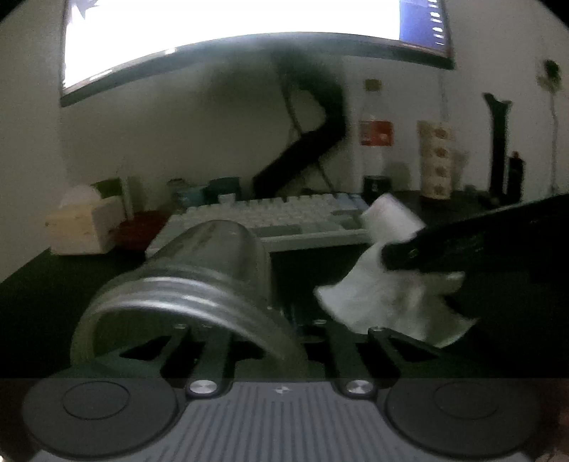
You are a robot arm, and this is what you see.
<question>i need the depth for the spot at (268,57)
Use inches.</question>
<answer>19.7 inches</answer>
<question>i need the depth for the spot at (262,134)
Use inches.</question>
<answer>22.5 inches</answer>
<question>i need the depth for the spot at (423,172)
Use inches.</question>
<answer>19.1 inches</answer>
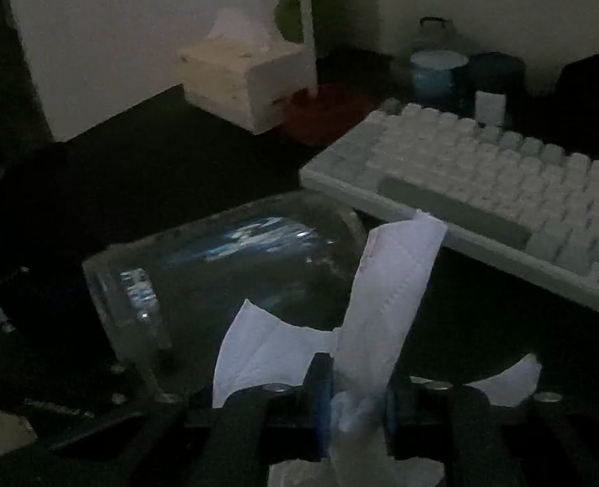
<question>i need the depth for the spot at (432,119)
Use inches.</question>
<answer>17.2 inches</answer>
<question>i need the depth for the spot at (223,20)
Use inches.</question>
<answer>22.2 inches</answer>
<question>i need the depth for the spot at (533,170)
Use inches.</question>
<answer>14.3 inches</answer>
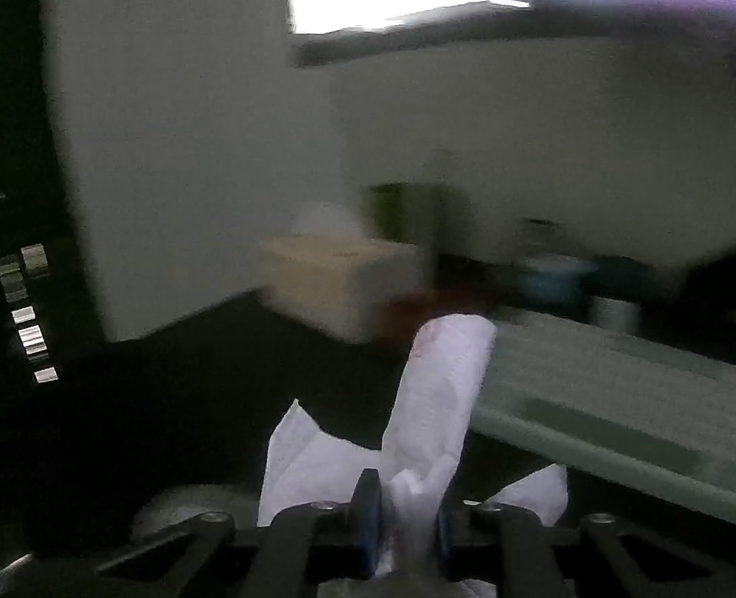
<question>i need the depth for the spot at (425,349)
Use inches.</question>
<answer>5.2 inches</answer>
<question>i need the depth for the spot at (622,554)
Use inches.</question>
<answer>2.5 inches</answer>
<question>i need the depth for the spot at (573,339)
Use inches.</question>
<answer>14.6 inches</answer>
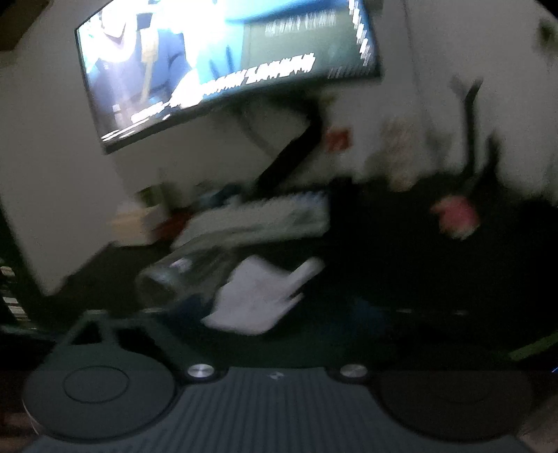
<question>i need the depth for the spot at (104,108)
Use inches.</question>
<answer>18.0 inches</answer>
<question>i need the depth for the spot at (396,160)
Use inches.</question>
<answer>21.5 inches</answer>
<question>i need the depth for the spot at (118,327)
Use inches.</question>
<answer>2.9 inches</answer>
